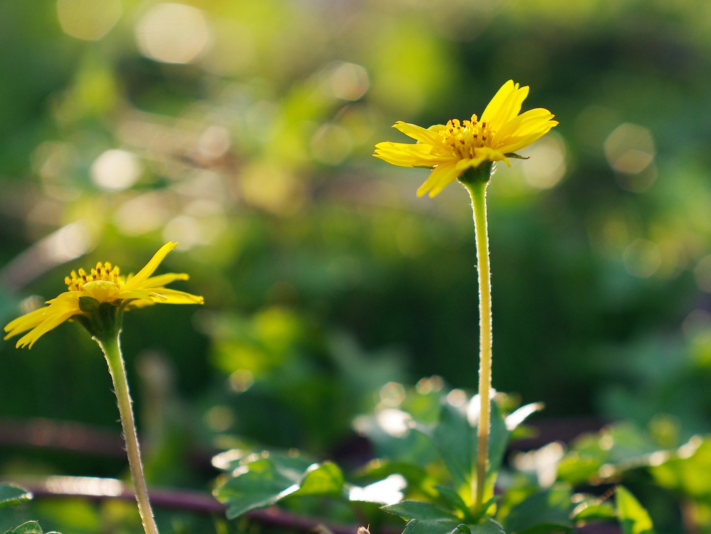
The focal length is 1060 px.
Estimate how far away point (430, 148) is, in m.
0.136
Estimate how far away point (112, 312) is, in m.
0.134
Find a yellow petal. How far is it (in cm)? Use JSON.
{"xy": [408, 154], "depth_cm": 13.4}
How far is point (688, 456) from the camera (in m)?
0.155
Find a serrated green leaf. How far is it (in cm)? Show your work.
Pixel: (276, 482)
Endpoints: (215, 492), (341, 472)
Span in pixels = √((341 − 215)² + (492 − 472)²) = 128 px
Real span ≈ 1.7 cm
Depth = focal length × real span ÷ span in pixels = 1060 × 1.7 ÷ 128 = 14.1 cm
